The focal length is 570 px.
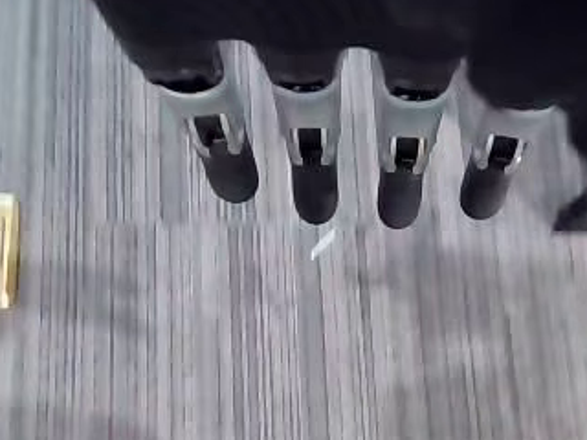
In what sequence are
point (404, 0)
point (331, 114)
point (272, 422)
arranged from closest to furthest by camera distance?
point (404, 0) → point (331, 114) → point (272, 422)

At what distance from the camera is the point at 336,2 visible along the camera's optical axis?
82 millimetres

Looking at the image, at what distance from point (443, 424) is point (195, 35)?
577 millimetres

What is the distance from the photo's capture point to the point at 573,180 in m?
0.69

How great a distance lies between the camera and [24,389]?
584 millimetres

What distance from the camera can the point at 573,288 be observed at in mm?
652

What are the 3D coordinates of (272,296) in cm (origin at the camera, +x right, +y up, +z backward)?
(-2.3, -8.4, -63.0)

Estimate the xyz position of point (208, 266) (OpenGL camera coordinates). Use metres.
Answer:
(-0.091, -0.053, -0.638)

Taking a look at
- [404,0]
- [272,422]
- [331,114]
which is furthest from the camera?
[272,422]

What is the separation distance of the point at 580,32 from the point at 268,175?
617 millimetres

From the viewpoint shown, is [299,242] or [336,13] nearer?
[336,13]

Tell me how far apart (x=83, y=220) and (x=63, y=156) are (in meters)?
0.08

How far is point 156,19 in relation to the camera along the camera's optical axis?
0.306 feet

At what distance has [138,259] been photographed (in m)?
0.64

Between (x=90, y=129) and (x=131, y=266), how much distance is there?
0.16 metres

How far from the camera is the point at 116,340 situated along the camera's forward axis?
60.5 centimetres

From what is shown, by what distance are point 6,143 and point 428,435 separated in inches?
21.69

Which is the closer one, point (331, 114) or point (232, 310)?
point (331, 114)

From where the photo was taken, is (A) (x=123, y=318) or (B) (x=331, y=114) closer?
(B) (x=331, y=114)

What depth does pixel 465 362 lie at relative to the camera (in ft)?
2.00

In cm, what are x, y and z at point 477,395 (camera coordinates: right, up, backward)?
(20.4, -19.3, -59.6)

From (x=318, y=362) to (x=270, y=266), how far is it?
119 mm

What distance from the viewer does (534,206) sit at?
0.69 metres
